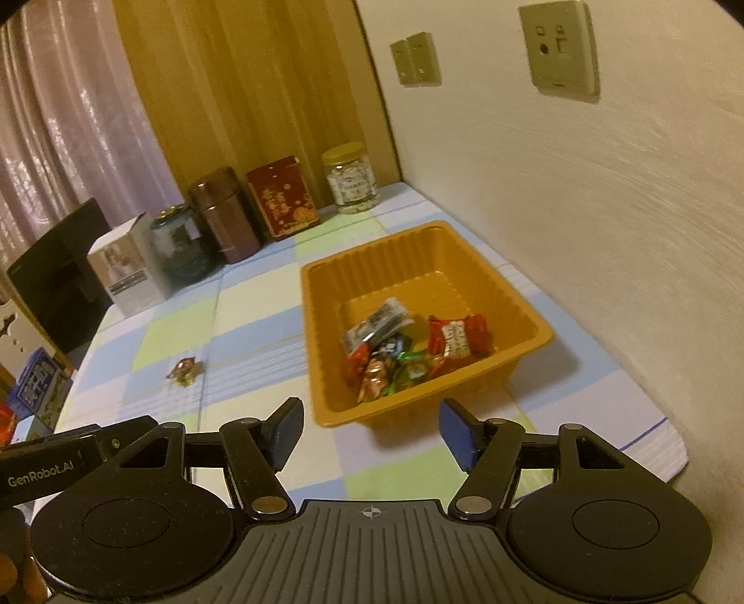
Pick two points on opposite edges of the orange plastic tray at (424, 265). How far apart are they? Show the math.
Actual span ≈ 21.5 cm
Edge pixels: (308, 354), (513, 288)
Apparent span = √((513 − 308)² + (354 − 288)²) = 215 px
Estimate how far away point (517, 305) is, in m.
0.308
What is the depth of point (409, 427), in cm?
31.8
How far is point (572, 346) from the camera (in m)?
0.332
